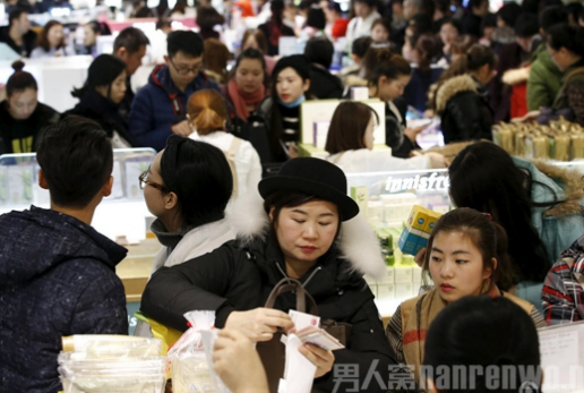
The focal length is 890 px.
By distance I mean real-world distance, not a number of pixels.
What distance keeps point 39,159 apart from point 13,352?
0.55 m

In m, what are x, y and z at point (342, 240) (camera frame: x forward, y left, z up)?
(2.83, -0.16, -0.14)

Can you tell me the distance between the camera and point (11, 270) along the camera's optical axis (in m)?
2.40

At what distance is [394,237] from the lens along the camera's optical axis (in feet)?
14.4

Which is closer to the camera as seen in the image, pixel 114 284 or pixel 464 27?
pixel 114 284

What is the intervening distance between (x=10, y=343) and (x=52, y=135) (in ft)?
1.97

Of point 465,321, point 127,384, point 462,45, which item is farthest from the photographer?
point 462,45

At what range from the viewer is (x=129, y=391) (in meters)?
2.34

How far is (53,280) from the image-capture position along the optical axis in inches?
94.6

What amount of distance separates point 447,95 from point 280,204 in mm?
4055

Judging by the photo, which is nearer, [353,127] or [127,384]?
[127,384]

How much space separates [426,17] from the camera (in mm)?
11467

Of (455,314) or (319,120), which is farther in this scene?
(319,120)

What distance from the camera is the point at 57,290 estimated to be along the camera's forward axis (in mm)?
2391

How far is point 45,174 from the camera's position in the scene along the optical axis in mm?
2568

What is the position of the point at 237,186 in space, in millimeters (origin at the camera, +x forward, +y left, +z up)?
(4836, 298, 55)

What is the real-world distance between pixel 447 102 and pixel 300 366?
469 centimetres

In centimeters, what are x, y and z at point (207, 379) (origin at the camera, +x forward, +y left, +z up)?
(242, 23, -50)

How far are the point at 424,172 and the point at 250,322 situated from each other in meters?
2.64

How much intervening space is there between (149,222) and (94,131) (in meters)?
2.31

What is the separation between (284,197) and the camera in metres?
2.78

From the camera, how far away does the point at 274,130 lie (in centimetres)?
646

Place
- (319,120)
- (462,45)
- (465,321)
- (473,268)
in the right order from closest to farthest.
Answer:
(465,321) → (473,268) → (319,120) → (462,45)
